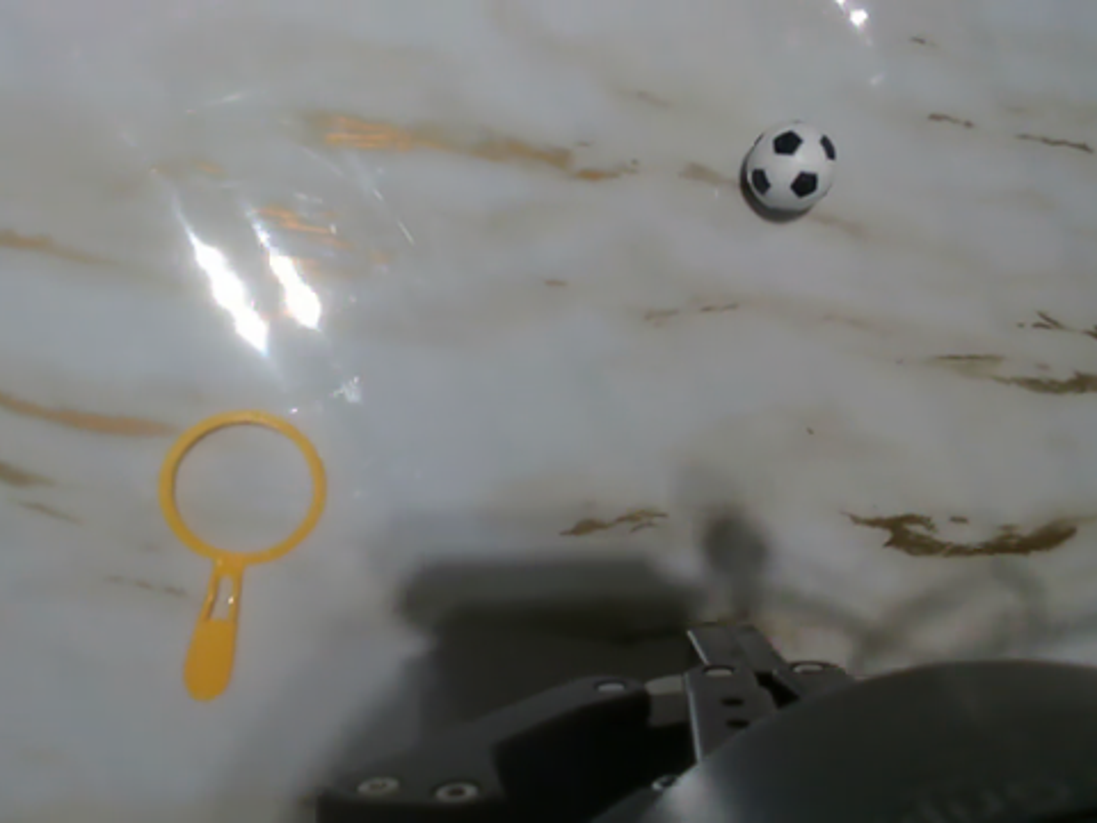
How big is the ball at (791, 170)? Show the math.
Actual size ~ 3.4 cm
Edges: (759, 138), (819, 198)
Size in the image = sqrt((819 - 759)**2 + (198 - 138)**2) = 85 px
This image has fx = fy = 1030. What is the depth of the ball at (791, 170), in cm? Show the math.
Depth = focal length * actual size / size in the image = 1030 * 3.4 / 85 = 41.2 cm
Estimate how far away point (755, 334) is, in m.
0.439
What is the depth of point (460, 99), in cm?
41.5
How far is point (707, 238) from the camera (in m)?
0.435
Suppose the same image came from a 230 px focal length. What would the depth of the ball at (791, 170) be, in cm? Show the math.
Depth = focal length * actual size / size in the image = 230 * 3.4 / 85 = 9.2 cm
